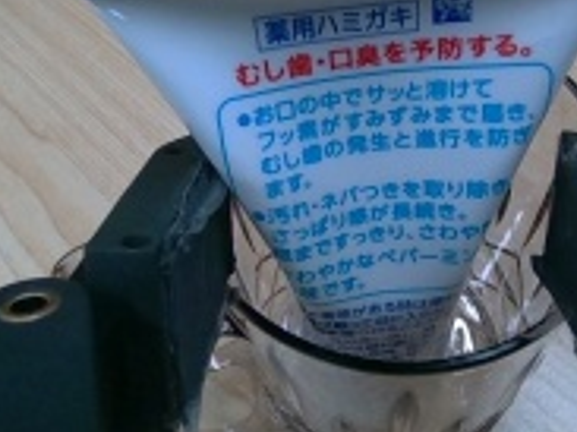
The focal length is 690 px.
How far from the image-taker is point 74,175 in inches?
9.98

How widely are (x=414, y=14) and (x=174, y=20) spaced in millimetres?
22

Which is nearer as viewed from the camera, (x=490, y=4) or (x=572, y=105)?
(x=490, y=4)

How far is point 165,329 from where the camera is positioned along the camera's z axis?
7.4cm

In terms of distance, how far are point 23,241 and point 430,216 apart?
197 millimetres

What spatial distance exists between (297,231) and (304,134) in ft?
0.040

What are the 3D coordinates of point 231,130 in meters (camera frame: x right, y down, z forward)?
(-0.006, -0.009, 0.070)

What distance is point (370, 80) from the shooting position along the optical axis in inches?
2.60

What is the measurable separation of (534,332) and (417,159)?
1.16 inches

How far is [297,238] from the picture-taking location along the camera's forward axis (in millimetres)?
77

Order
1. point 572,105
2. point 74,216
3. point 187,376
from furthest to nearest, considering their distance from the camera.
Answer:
point 74,216 → point 572,105 → point 187,376

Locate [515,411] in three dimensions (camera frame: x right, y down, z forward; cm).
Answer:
(6.4, 5.5, 19.3)

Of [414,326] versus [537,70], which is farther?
[414,326]

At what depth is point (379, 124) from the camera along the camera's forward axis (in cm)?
6.9

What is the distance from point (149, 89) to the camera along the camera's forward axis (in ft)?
0.893

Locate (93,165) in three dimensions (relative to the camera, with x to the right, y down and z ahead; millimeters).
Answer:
(-71, -19, 255)

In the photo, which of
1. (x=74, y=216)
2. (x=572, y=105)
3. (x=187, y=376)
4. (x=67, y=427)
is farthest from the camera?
(x=74, y=216)

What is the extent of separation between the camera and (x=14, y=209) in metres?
0.249

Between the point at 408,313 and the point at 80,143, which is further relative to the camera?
the point at 80,143

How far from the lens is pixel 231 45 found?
64 millimetres

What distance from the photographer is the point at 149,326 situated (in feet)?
0.242

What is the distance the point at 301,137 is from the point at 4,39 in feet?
0.872

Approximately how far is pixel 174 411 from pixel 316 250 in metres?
0.023
